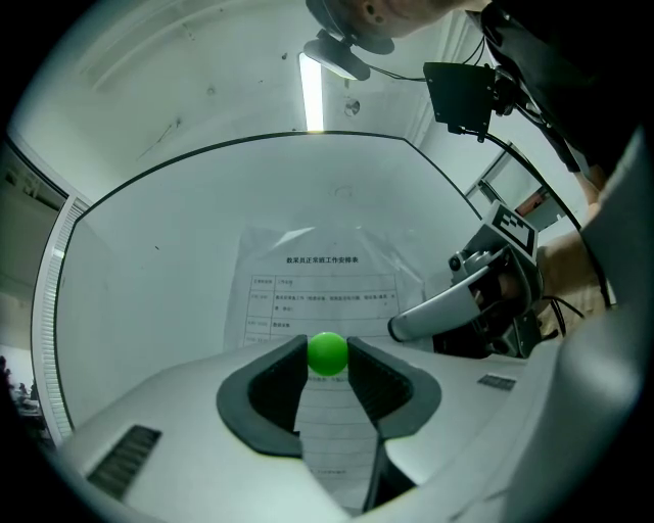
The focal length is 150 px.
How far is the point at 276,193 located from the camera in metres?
0.252

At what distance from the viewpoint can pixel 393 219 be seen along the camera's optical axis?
27.6 centimetres

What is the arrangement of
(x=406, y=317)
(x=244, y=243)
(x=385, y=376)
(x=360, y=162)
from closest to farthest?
(x=385, y=376), (x=406, y=317), (x=244, y=243), (x=360, y=162)

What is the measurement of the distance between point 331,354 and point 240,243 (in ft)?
0.611

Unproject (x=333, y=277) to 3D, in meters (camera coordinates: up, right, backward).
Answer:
(-0.021, 0.010, -0.204)

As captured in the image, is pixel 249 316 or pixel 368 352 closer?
pixel 368 352

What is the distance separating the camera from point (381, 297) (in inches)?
7.89

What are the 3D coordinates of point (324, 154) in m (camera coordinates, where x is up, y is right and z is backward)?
(0.258, -0.004, -0.329)

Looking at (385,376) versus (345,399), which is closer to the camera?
(385,376)

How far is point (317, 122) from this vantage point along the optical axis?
1.265m

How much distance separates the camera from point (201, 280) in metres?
0.172

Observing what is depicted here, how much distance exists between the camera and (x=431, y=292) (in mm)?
222

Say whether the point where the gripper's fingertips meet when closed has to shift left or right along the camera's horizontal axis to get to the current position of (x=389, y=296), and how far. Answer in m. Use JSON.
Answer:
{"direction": "right", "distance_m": 0.080}

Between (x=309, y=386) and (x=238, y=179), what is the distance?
0.349m

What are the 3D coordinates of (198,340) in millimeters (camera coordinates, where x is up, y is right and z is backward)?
(-97, -154, -143)

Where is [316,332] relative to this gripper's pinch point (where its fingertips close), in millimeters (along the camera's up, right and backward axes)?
(-30, -19, -60)

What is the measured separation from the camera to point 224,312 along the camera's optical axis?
0.536 ft

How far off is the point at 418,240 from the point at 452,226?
15.1cm

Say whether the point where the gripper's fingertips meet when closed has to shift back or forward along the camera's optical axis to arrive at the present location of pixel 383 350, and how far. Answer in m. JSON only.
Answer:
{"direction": "back", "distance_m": 0.032}

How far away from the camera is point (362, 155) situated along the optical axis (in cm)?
36.0

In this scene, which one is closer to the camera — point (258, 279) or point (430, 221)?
point (258, 279)

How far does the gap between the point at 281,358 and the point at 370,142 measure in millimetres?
571

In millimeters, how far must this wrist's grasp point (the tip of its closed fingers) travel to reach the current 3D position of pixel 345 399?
104

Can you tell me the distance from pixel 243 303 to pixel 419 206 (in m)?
0.388

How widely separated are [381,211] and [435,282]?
16.1 cm

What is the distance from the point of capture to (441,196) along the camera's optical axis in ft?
1.185

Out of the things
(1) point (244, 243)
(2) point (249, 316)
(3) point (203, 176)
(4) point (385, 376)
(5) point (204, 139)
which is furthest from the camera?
(5) point (204, 139)
